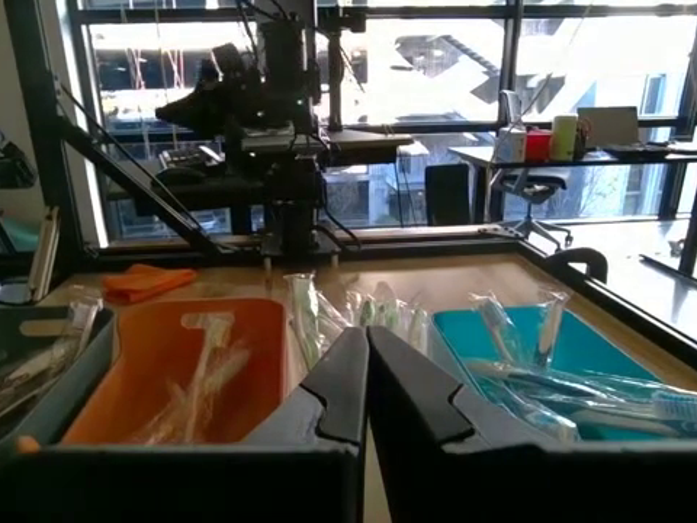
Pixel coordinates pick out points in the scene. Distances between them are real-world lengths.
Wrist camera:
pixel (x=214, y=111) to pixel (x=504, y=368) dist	0.479 meters
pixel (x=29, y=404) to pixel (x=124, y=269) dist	0.424 meters
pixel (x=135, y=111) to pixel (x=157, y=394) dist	3.640 meters
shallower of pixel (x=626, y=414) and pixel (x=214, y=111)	pixel (x=626, y=414)
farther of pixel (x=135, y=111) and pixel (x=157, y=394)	pixel (x=135, y=111)
